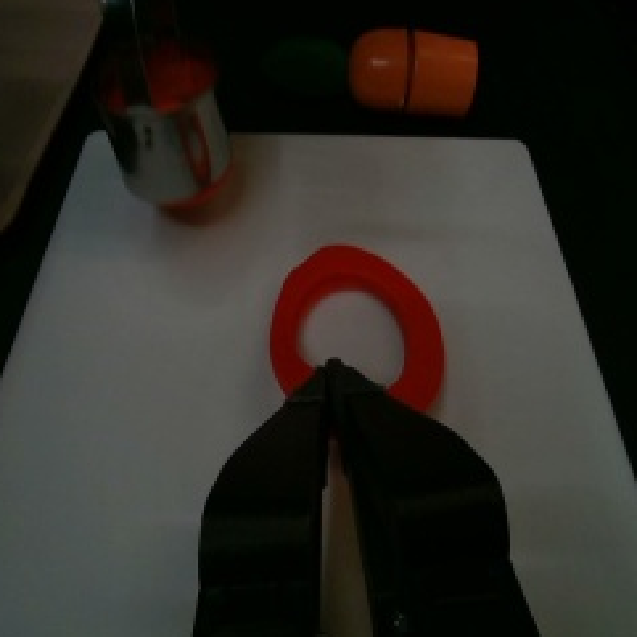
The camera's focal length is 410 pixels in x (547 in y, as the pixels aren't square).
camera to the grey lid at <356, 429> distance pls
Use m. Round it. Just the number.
No grey lid visible.
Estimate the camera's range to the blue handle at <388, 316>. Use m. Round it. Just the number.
No blue handle in this image.
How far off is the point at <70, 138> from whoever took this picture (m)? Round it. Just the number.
0.27
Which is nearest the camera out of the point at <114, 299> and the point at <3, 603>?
point at <3, 603>
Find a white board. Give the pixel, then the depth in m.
<508, 241>, 0.23 m
